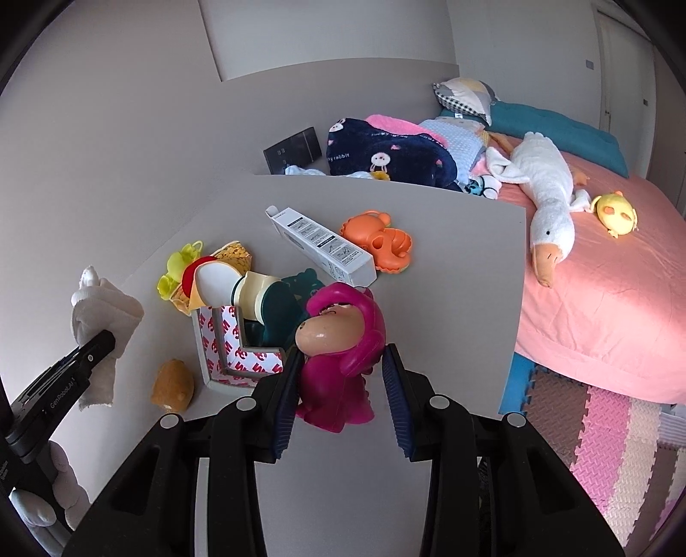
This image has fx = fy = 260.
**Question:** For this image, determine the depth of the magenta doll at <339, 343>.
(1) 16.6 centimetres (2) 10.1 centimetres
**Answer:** 2

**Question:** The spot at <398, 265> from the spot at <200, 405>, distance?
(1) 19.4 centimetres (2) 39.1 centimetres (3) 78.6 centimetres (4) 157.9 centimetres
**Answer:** 1

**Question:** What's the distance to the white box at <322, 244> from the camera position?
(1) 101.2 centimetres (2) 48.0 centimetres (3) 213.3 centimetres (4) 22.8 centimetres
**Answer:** 4

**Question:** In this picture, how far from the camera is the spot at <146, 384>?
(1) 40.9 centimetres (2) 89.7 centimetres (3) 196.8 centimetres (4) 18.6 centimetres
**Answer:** 4

